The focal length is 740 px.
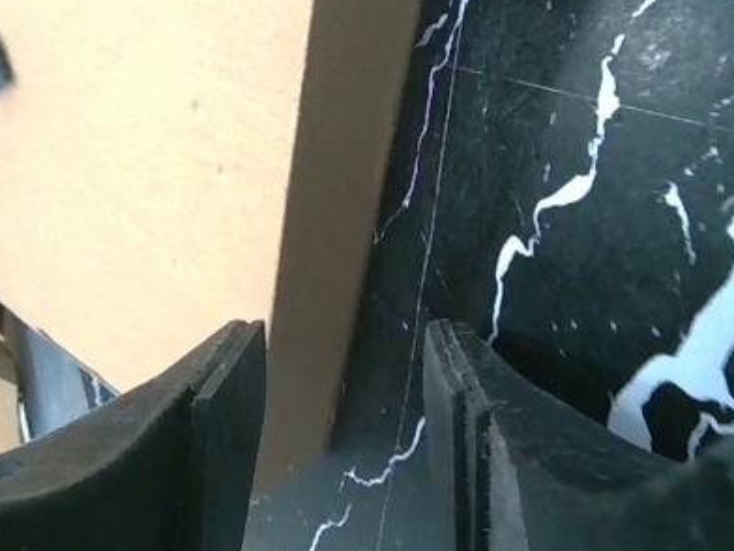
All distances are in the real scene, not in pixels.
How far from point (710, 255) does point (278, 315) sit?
0.09 metres

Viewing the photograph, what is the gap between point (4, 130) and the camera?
0.666 feet

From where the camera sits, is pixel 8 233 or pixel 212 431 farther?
pixel 8 233

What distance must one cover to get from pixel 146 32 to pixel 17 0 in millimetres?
48

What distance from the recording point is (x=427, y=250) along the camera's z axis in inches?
6.36

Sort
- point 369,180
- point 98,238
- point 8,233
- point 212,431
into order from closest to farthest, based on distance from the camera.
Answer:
point 212,431, point 369,180, point 98,238, point 8,233

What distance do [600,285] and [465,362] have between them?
26mm

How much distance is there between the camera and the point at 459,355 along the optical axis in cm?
12.6

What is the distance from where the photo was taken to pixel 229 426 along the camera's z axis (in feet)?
0.39

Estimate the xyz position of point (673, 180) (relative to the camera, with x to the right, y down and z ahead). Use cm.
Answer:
(4.5, -1.4, 10.7)

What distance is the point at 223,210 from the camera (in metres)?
0.16

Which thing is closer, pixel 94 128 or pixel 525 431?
pixel 525 431

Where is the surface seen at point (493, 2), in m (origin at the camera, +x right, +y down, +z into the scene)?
(0.024, -0.051, 0.135)

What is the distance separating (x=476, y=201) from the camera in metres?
0.15

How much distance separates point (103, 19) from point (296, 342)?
8.3cm

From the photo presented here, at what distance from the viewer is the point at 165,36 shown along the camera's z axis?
0.15m

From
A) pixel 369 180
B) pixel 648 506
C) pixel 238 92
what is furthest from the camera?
pixel 369 180

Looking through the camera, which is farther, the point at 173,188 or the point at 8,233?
the point at 8,233

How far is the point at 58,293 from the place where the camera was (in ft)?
0.71

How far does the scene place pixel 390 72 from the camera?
0.15 meters

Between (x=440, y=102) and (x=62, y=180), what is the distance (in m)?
0.10

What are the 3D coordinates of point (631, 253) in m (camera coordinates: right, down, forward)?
(0.042, -0.003, 0.115)

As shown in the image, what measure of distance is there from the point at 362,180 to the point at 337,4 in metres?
0.04
